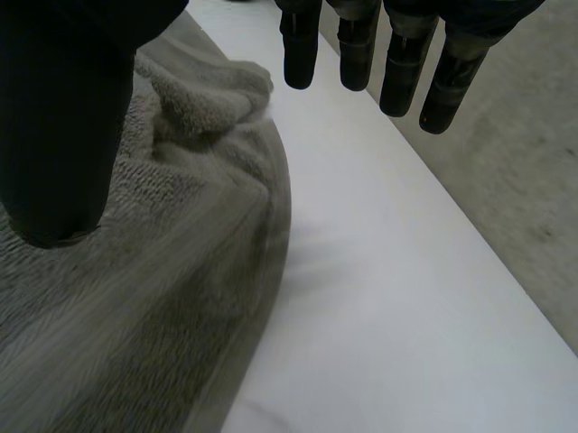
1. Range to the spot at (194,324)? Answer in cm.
20.7 cm.
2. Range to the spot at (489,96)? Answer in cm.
56.4 cm.
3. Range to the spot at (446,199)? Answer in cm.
59.1 cm.
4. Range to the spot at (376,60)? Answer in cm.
69.9 cm.
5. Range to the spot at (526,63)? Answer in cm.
52.6 cm.
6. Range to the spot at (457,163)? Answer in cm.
60.7 cm.
